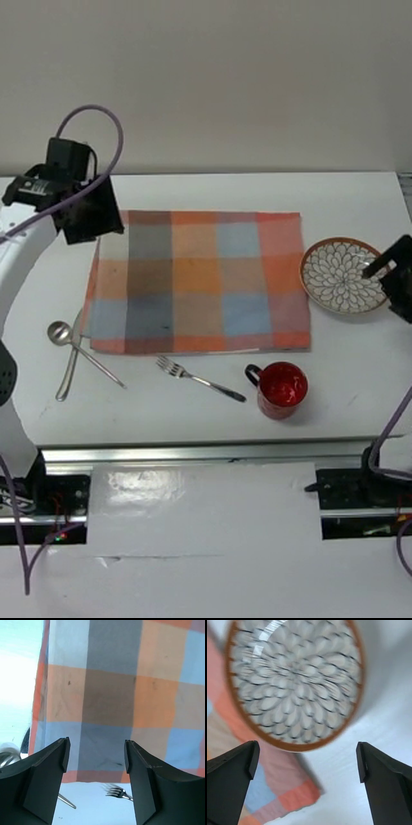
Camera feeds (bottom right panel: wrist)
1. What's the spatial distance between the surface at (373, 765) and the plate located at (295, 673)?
190 mm.
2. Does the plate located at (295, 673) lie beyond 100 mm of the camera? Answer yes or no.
Yes.
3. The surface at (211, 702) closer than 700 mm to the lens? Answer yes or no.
Yes.
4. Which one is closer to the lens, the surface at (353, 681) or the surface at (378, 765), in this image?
The surface at (378, 765).
